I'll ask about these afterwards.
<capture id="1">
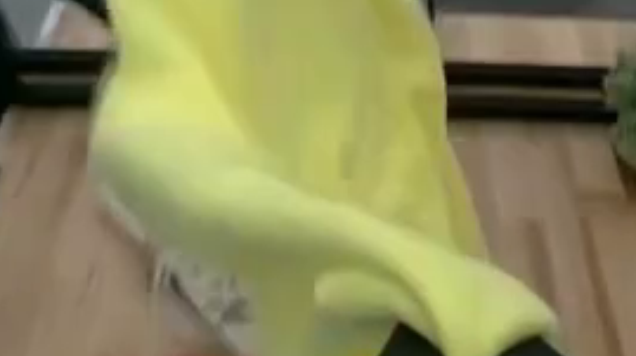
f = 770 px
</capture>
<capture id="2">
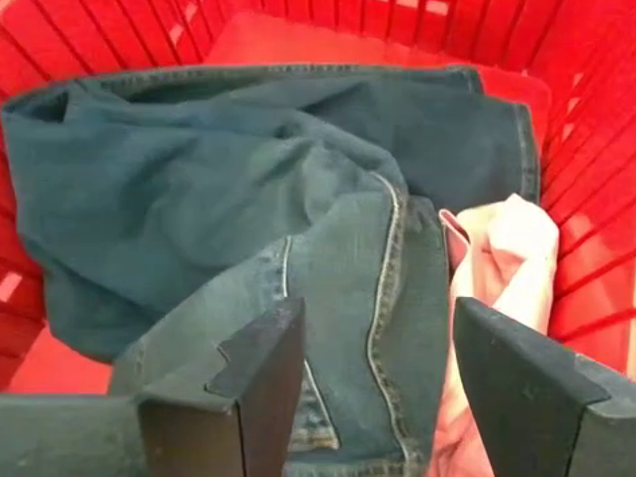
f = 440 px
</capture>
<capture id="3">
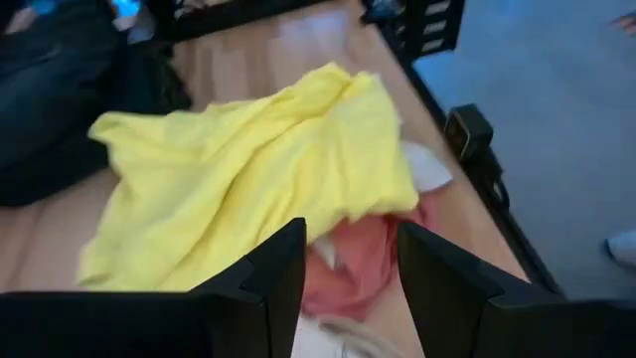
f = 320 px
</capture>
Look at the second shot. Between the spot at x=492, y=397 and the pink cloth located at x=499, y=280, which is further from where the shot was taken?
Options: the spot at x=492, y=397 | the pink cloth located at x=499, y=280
the pink cloth located at x=499, y=280

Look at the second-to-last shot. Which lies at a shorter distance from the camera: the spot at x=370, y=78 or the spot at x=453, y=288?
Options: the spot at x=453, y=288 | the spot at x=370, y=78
the spot at x=453, y=288

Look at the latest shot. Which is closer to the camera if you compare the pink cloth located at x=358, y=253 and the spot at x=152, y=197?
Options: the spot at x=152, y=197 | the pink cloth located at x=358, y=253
the pink cloth located at x=358, y=253

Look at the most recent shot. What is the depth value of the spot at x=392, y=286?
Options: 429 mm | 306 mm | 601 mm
306 mm

